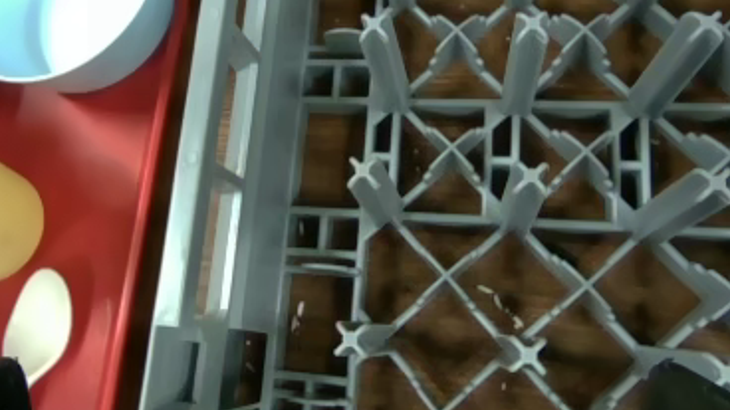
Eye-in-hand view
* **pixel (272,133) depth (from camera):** 0.271 meters
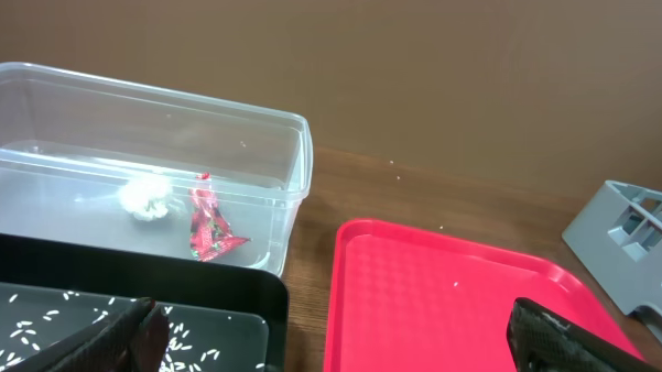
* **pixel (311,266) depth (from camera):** 0.356 meters
